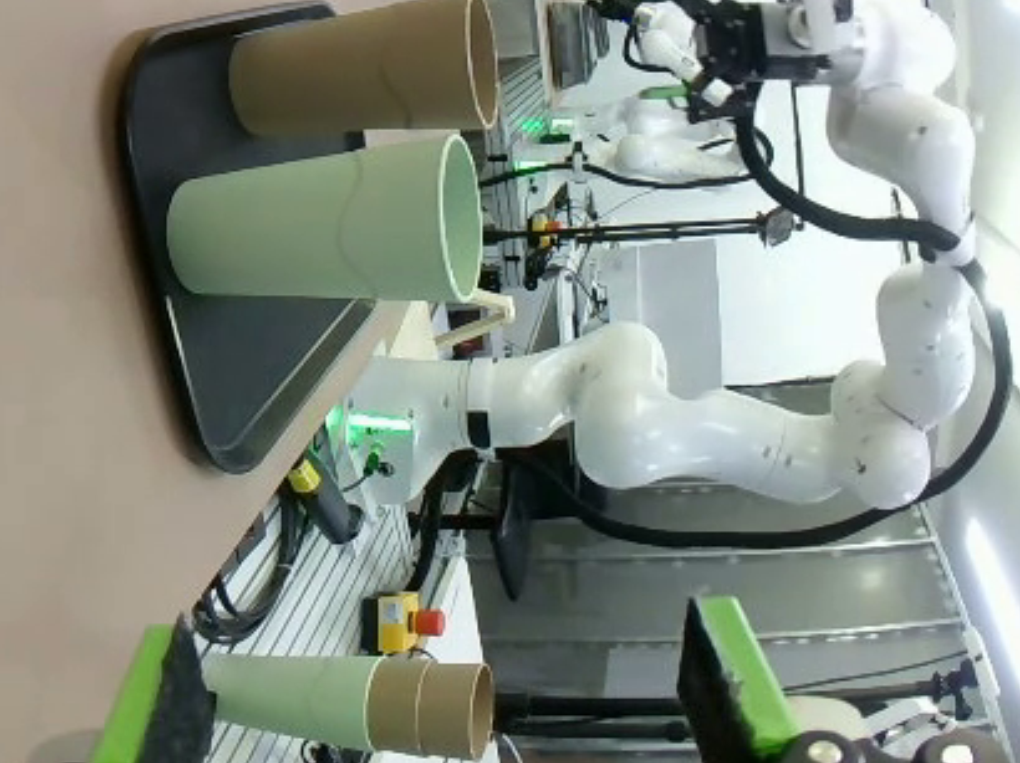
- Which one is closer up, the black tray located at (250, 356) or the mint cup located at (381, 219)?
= mint cup
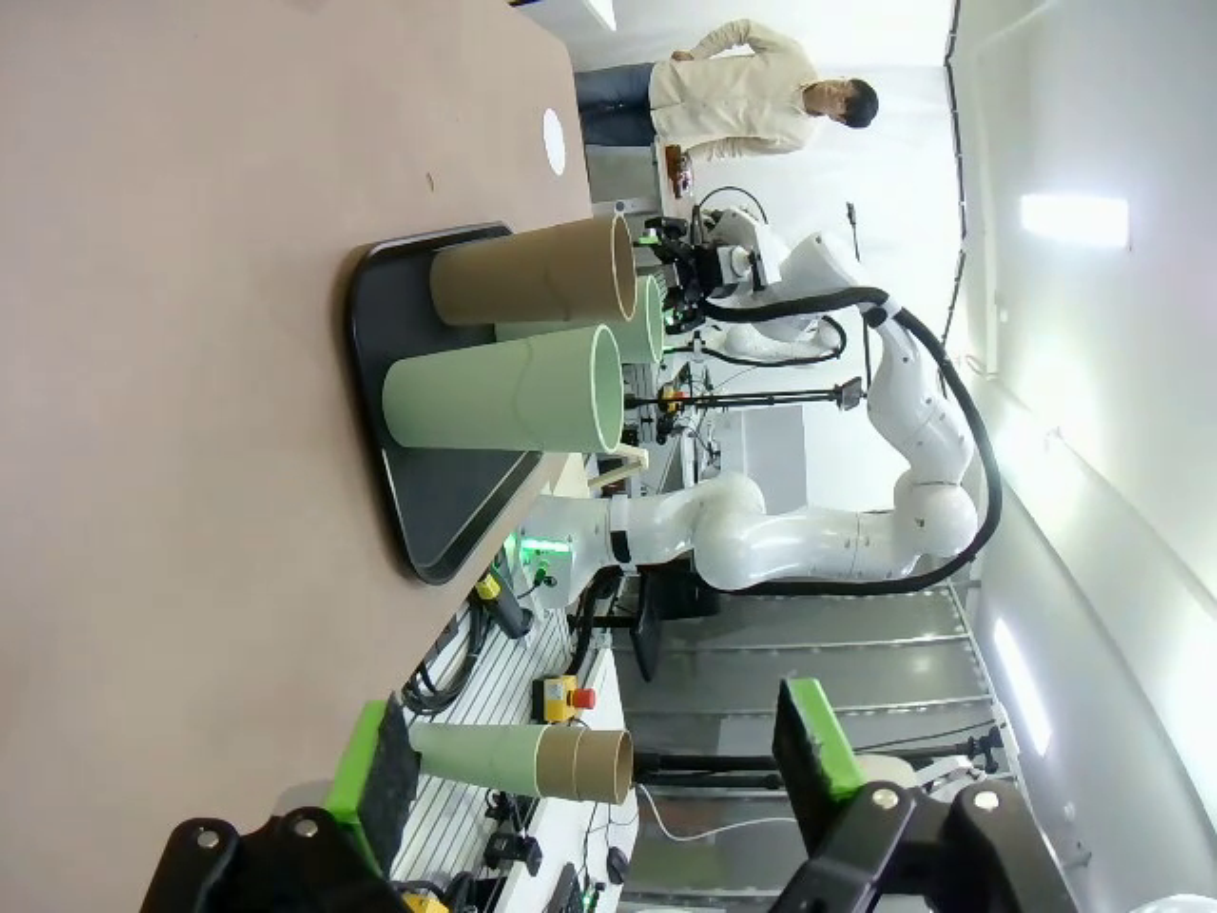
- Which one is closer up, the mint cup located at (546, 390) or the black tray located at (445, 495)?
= mint cup
